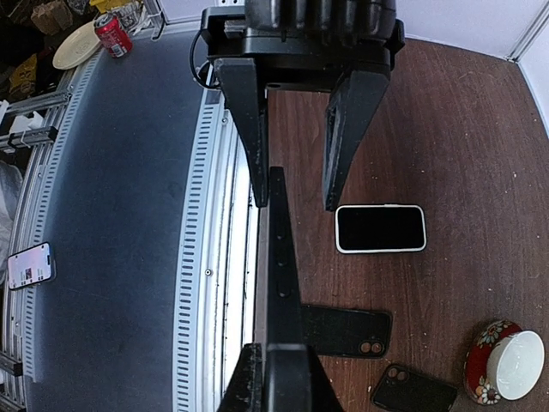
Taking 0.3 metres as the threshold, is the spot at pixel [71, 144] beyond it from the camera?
yep
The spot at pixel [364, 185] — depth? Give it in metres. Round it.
0.48 metres
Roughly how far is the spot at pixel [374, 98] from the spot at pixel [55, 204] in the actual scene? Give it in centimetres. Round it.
63 centimetres
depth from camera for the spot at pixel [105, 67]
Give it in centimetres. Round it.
59 centimetres
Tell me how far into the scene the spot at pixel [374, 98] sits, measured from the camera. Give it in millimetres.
125 millimetres
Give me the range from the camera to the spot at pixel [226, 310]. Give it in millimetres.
423 millimetres
